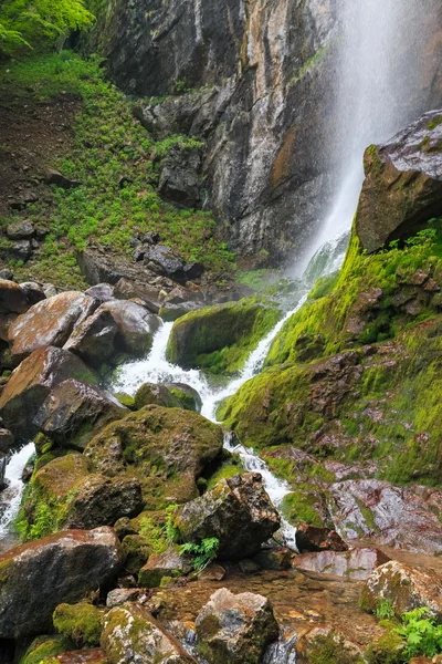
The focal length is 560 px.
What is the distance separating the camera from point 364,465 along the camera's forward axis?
850cm

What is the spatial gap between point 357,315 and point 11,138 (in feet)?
69.6

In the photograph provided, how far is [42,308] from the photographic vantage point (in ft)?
52.2

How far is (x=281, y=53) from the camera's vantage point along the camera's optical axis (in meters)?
24.3

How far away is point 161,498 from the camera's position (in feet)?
24.9

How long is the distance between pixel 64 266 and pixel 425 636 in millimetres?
20436

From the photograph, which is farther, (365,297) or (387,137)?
(387,137)

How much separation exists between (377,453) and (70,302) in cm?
998

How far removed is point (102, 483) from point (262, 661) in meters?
3.55

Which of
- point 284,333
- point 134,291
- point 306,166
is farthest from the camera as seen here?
point 306,166

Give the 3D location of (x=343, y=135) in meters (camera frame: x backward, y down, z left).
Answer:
(-22.72, -7.95, -4.95)

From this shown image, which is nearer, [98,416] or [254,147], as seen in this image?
[98,416]

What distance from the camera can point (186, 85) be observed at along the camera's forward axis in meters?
27.9

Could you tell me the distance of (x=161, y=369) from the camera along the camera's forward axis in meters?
15.2

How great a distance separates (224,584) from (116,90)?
30.2m

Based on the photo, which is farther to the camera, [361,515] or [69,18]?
[69,18]

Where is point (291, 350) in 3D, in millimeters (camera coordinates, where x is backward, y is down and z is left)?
(-11656, 379, -1460)

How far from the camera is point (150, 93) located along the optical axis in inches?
1167

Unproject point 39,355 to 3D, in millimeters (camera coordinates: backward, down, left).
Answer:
(-12680, 538, 4115)

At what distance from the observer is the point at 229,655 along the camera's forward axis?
157 inches

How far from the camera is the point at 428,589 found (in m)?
4.24

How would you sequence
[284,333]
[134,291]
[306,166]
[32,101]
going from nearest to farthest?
[284,333] < [134,291] < [306,166] < [32,101]

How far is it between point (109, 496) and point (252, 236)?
18.6 m
